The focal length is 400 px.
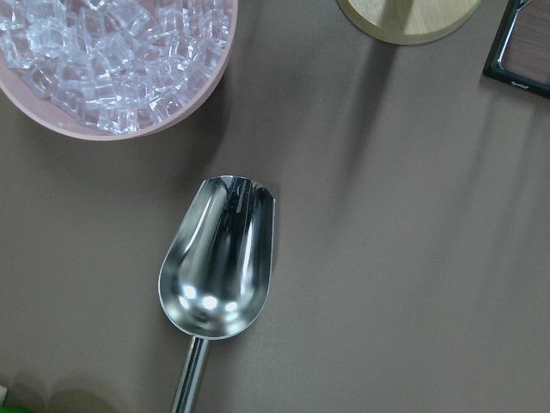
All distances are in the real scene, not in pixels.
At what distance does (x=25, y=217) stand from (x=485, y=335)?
0.470m

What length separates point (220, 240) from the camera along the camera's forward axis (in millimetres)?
364

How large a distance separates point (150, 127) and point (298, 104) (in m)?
0.152

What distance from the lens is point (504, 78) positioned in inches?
14.72

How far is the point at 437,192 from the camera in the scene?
0.383 m

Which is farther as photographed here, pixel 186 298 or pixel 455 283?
pixel 455 283

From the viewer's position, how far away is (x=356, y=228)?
38.7cm

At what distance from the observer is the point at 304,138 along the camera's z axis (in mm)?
386

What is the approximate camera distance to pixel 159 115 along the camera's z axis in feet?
1.052

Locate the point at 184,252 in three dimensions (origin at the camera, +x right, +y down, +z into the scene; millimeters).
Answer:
(-83, 43, 359)

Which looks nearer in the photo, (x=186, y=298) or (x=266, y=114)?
(x=186, y=298)

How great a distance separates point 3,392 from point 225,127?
0.348 metres

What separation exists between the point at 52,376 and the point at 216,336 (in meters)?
0.192

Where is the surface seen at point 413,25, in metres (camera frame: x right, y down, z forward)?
(0.128, -0.167, 0.370)

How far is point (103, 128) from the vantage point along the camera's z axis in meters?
0.315

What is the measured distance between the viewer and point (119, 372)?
39.9 centimetres

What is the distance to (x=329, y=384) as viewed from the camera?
15.41 inches

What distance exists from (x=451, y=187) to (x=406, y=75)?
116 millimetres

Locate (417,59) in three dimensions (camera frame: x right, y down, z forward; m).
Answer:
(0.135, -0.139, 0.381)

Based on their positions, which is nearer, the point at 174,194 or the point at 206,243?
the point at 206,243

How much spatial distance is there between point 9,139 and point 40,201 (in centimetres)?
7.0
